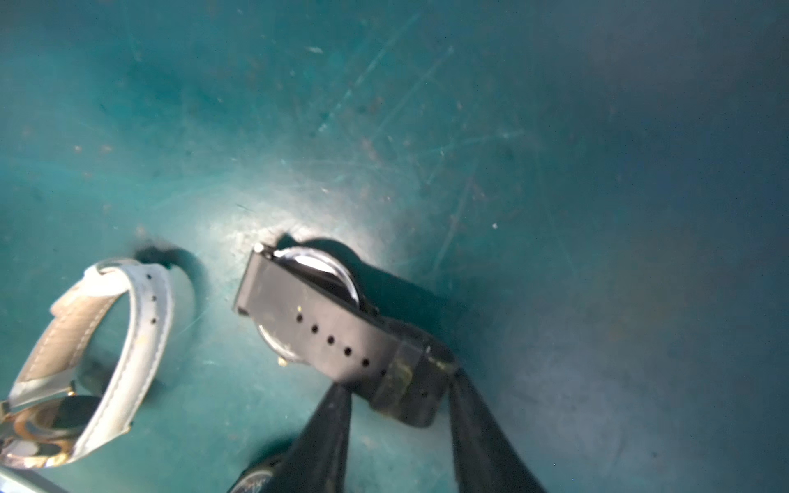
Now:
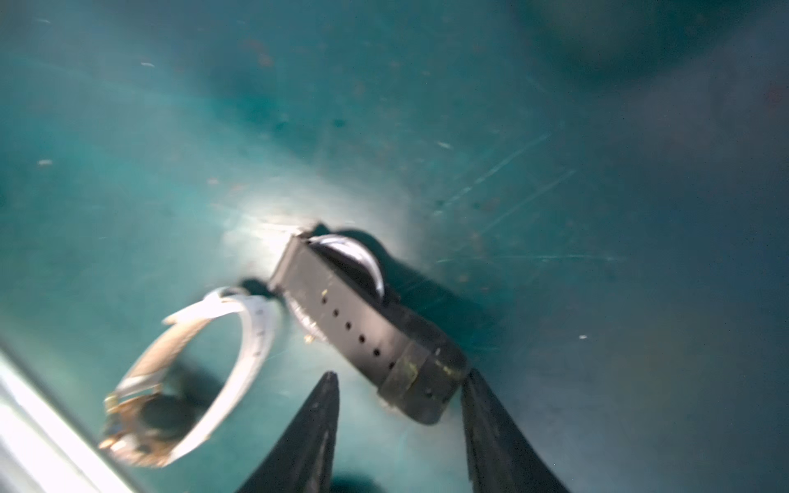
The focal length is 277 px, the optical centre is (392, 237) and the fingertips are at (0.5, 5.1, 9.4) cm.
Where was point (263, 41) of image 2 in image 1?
out of view
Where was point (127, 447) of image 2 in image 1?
[25, 451]
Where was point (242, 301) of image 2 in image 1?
[126, 268]
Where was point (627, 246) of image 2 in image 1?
[520, 117]
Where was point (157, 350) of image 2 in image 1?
[51, 346]
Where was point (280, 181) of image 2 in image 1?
[151, 131]
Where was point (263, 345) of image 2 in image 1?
[162, 312]
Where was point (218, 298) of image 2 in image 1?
[96, 270]
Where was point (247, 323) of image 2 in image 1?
[132, 288]
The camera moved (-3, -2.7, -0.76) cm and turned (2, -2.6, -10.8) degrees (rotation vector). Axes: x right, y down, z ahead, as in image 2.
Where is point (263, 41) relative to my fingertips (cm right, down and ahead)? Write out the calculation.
Match in image 1: out of view, so can't triangulate
Depth by eye ≈ 11.2 cm
Right of the camera ≈ -5.2 cm
Down from the camera ≈ -7.4 cm
Offset = (right, down, depth) − fingertips = (-5.2, -7.4, 11.2) − (0.5, 5.1, 9.4) = (-5.7, -12.5, 1.8) cm
Would the fingertips close on that exact spot? no
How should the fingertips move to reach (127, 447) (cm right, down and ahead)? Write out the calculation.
Match in image 1: (25, 451)
Lens distortion: small
Corrected for the turn = (25, 451) rotated by (-2, 2.6, 10.8) degrees = (18, 384)
Shift in x = 18 − 127 = -109 px
Pixels from centre = 18 − 392 = -374 px
Depth = (focal length × move right − pixels from centre × move ahead) / shift = (277 × (-3) − (-374) × (-0.76)) / (-109) = (-831 − 284.24) / (-109) = -1115.24 / (-109) = 10.2 cm
Right of the camera ≈ -9.8 cm
Down from the camera ≈ 7.2 cm
Offset = (right, down, depth) − fingertips = (-9.8, 7.2, 10.2) − (0.5, 5.1, 9.4) = (-10.3, 2.1, 0.8) cm
Would the fingertips close on that exact spot? no
